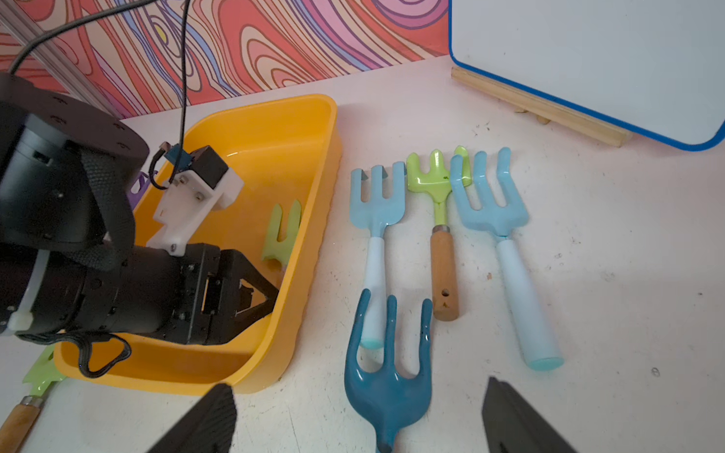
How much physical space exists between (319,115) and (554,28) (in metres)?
0.287

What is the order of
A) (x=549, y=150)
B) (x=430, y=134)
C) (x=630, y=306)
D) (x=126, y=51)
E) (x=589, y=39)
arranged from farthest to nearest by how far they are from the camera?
1. (x=126, y=51)
2. (x=430, y=134)
3. (x=549, y=150)
4. (x=589, y=39)
5. (x=630, y=306)

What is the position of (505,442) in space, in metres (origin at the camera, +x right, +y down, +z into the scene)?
(0.036, 0.051, 0.085)

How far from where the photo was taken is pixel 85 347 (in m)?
0.227

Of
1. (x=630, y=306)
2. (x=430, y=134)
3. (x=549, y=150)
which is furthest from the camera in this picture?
(x=430, y=134)

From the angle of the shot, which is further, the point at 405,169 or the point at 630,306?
the point at 405,169

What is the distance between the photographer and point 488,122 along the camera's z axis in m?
0.424

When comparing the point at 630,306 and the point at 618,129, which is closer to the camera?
the point at 630,306

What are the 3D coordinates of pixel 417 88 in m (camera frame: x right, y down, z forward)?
(0.086, -0.203, 0.507)

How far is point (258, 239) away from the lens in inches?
16.49

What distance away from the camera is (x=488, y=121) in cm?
42.4

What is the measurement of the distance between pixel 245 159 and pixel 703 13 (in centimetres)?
52.5

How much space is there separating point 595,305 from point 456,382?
13.0cm

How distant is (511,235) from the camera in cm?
32.7

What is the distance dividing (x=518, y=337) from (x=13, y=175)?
0.339 metres

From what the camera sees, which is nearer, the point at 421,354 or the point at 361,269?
the point at 421,354

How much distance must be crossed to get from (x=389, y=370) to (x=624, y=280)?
0.210 meters

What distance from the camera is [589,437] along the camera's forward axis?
0.229 meters

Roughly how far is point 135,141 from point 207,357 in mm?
228

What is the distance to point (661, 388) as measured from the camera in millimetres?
233

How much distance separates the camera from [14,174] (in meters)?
0.157

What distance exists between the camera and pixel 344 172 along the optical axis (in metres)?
0.448

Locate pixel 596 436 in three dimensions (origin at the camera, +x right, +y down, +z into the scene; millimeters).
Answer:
(161, 133, 229)
